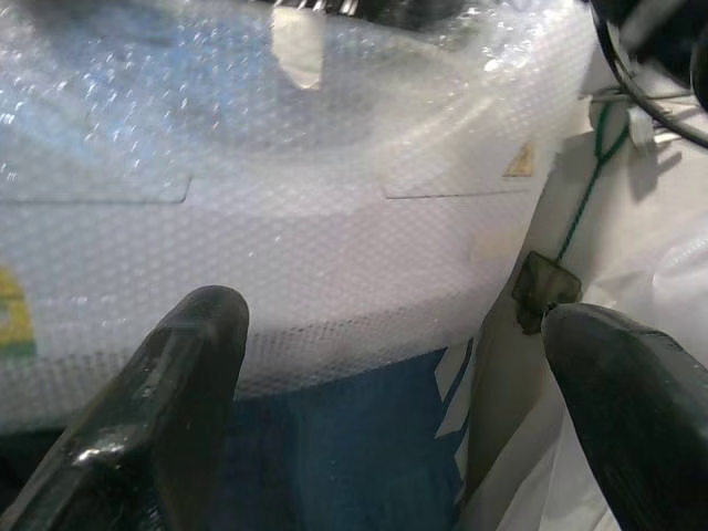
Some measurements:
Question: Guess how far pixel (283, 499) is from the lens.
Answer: About 41.9 cm.

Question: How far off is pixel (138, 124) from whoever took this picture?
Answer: 24.7 cm from the camera.

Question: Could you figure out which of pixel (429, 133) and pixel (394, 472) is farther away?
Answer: The more distant is pixel (394, 472).

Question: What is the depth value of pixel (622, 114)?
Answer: Roughly 42.6 cm.

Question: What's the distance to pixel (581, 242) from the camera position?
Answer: About 49.0 cm from the camera.

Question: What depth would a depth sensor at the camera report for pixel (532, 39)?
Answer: It's 34.7 cm away.

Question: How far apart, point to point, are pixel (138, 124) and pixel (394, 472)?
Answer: Around 42.9 cm.

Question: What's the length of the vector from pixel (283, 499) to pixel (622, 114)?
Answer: roughly 48.7 cm

